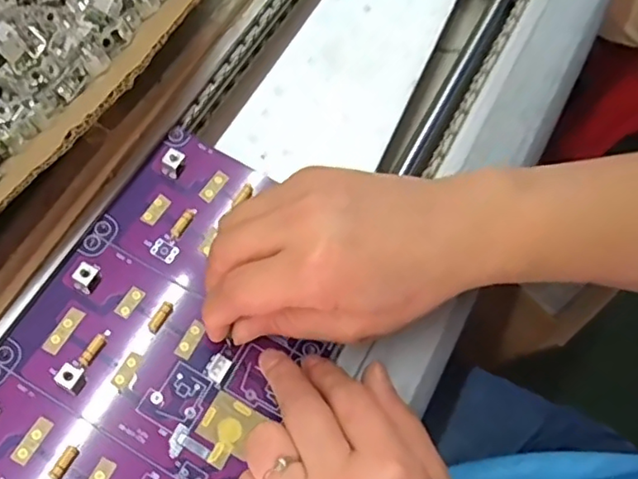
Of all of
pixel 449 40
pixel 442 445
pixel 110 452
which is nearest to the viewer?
pixel 110 452

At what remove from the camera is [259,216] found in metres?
0.270

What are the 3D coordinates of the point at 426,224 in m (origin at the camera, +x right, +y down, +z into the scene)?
(0.043, -0.006, 0.265)

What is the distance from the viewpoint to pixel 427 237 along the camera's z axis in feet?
0.857

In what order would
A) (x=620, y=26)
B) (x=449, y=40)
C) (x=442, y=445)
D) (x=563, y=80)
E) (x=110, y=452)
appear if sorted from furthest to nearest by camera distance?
(x=620, y=26) > (x=449, y=40) > (x=442, y=445) > (x=563, y=80) > (x=110, y=452)

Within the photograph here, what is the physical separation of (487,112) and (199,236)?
0.191 meters

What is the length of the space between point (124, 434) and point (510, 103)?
0.970 feet

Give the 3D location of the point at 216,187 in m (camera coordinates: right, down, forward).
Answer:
(-0.060, -0.029, 0.343)

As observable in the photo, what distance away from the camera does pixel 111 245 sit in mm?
314

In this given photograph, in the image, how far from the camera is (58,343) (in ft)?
0.930

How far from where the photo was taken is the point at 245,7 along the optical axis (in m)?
0.398

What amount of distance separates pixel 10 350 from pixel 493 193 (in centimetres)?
24.1

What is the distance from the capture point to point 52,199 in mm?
297

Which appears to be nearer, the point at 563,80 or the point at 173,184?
the point at 173,184

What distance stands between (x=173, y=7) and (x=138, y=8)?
0.025 m

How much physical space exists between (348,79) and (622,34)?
23.50 inches

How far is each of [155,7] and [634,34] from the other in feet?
2.495

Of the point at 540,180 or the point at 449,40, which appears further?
the point at 449,40

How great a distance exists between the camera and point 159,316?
0.978ft

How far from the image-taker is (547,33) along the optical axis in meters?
0.429

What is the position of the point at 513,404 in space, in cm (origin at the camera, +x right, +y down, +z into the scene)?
(15.8, 13.9, 52.2)

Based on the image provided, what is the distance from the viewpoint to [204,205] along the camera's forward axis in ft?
1.100

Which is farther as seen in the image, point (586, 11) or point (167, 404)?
point (586, 11)
